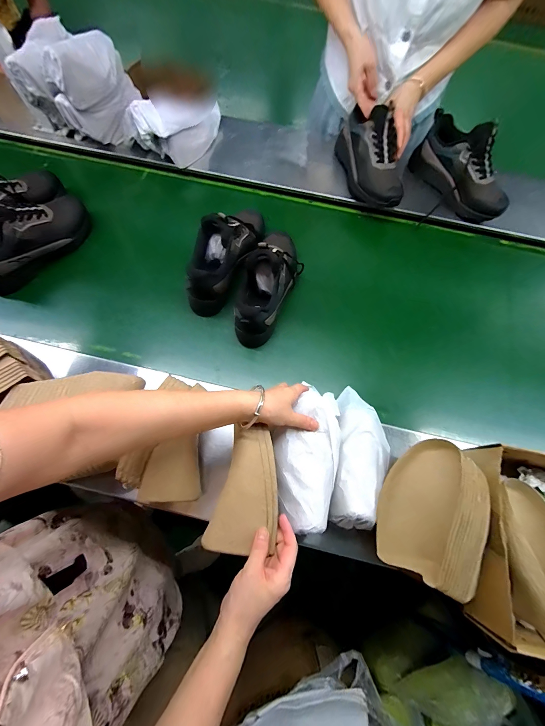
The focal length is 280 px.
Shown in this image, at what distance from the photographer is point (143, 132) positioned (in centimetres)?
69.7

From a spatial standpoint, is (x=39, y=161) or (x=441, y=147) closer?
(x=441, y=147)

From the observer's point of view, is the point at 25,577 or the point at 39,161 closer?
the point at 25,577

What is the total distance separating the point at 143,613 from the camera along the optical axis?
23.31 inches

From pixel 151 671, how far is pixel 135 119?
124.3 centimetres

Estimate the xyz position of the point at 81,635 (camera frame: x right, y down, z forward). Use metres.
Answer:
(-0.309, 0.441, 0.459)

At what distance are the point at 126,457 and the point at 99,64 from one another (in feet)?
2.898

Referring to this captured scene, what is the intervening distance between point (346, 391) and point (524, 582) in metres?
0.374

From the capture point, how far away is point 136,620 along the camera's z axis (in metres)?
0.566

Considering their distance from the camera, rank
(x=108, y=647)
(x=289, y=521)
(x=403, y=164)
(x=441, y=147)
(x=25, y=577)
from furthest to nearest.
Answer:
(x=403, y=164), (x=441, y=147), (x=108, y=647), (x=289, y=521), (x=25, y=577)

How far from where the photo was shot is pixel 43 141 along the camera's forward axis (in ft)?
2.683

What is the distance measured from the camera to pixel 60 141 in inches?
31.87

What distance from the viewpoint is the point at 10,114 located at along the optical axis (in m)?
1.096

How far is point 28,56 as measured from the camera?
62.0 centimetres

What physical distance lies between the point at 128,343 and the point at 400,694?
1.336 metres

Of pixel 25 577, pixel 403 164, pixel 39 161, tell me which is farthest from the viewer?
pixel 39 161

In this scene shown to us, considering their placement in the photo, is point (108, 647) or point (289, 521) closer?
point (289, 521)

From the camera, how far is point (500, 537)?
0.410m

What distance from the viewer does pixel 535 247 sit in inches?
28.25

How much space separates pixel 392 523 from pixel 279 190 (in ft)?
2.641

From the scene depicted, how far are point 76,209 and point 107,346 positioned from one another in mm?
355

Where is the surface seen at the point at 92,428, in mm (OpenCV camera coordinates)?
(-186, 68, 293)

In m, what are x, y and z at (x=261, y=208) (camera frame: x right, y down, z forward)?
(-0.030, -0.425, 0.780)
